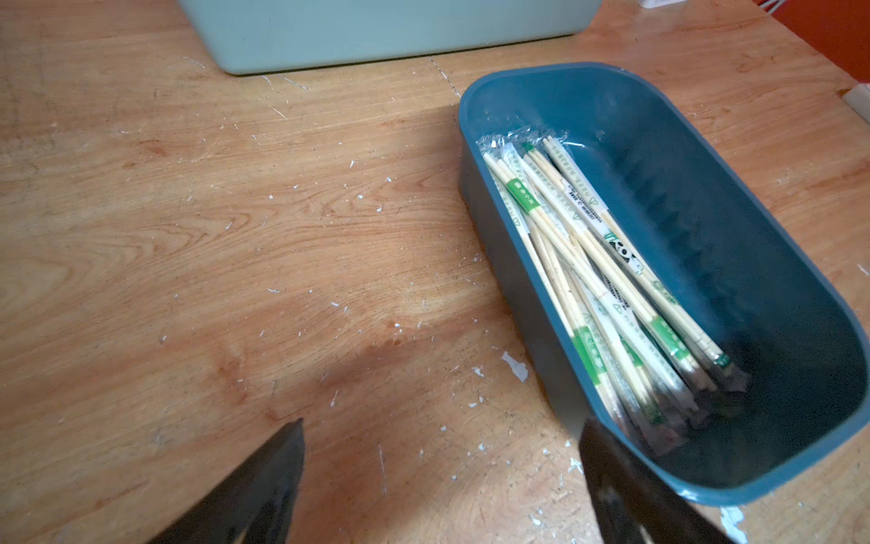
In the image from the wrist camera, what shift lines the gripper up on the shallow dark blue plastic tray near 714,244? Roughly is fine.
right: 19cm, up: 0cm
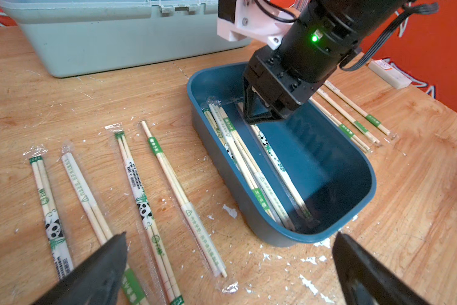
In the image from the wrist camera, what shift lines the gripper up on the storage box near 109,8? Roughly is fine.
left: 16cm, up: 10cm
